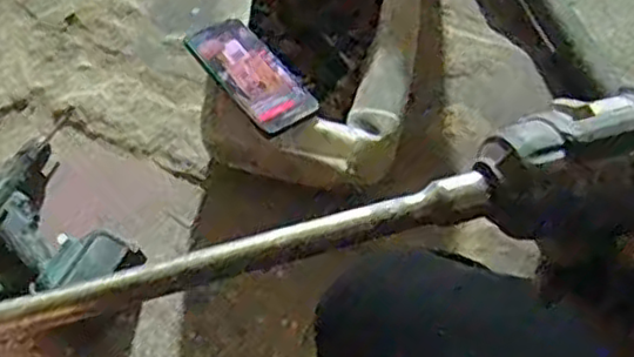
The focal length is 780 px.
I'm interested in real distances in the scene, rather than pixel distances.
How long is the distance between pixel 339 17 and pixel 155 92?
267 millimetres

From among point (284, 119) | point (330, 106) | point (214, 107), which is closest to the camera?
point (284, 119)

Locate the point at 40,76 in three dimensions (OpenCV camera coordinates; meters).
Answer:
(-0.381, -0.140, 1.051)

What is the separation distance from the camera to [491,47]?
3.391 feet

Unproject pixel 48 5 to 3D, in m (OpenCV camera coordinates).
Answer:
(-0.386, -0.249, 1.096)

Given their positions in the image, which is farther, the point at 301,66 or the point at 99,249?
the point at 301,66

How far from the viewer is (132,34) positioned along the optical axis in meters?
1.075

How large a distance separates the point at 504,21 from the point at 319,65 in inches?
11.16

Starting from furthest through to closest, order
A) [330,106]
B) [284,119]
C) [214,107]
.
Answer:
[330,106]
[214,107]
[284,119]

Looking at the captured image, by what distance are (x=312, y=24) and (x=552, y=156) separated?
736 millimetres

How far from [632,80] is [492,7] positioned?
212 mm

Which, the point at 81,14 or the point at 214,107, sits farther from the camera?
the point at 81,14

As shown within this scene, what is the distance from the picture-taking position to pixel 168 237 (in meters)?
0.943

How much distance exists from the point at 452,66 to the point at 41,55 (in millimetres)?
565

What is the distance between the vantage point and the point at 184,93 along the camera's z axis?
1034 mm

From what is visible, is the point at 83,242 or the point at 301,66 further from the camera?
the point at 301,66

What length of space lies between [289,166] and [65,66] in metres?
0.375

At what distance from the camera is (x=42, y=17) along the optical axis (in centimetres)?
108.8

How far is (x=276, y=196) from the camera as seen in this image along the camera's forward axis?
956 millimetres

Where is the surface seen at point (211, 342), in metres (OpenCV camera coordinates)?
(-0.121, 0.188, 0.894)

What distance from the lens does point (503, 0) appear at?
1.087m

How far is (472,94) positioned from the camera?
1.036 meters

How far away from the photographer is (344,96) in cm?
99.0
